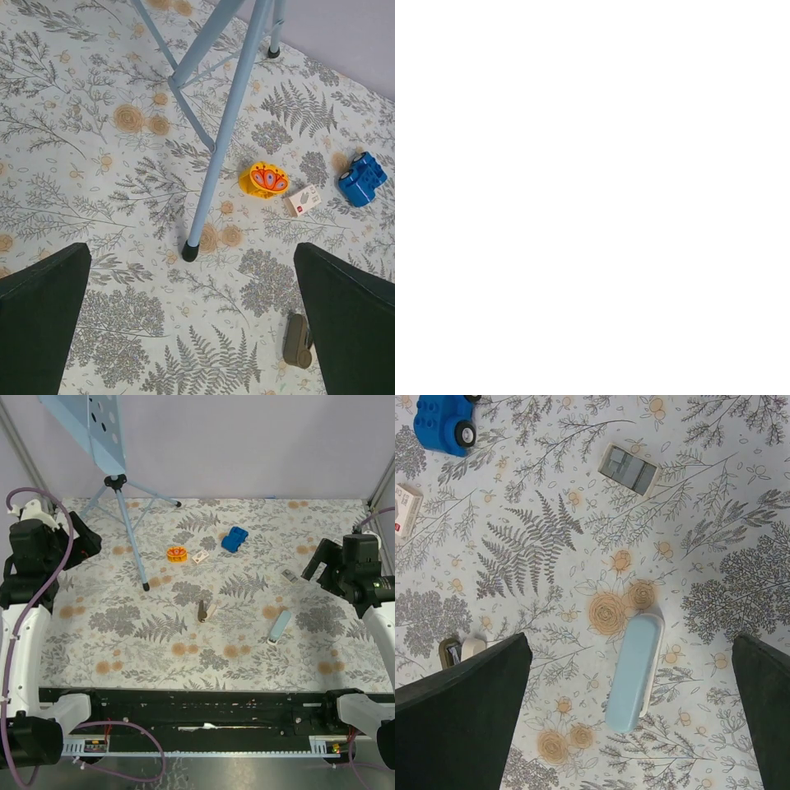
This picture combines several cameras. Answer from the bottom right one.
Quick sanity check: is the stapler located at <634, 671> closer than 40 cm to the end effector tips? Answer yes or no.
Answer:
Yes
